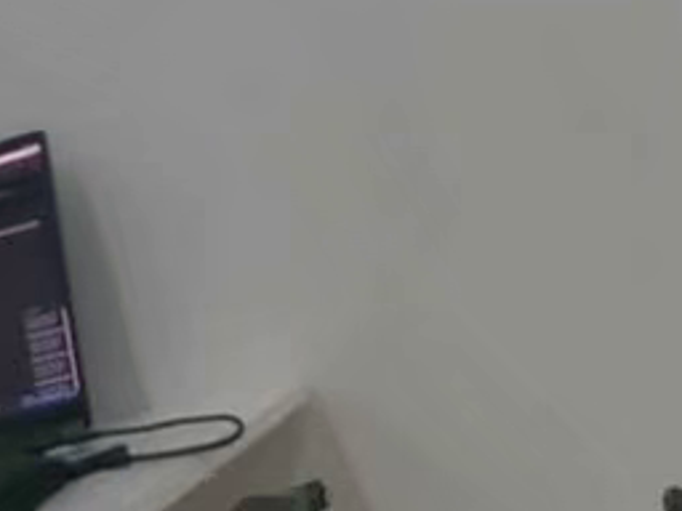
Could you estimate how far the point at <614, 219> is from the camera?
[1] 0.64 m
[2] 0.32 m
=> [1]
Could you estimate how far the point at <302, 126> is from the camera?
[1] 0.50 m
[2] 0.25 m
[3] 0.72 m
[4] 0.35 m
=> [3]
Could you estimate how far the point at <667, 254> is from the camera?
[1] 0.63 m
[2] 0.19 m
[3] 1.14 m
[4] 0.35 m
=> [1]
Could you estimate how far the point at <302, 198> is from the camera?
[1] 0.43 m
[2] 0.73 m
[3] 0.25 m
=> [2]
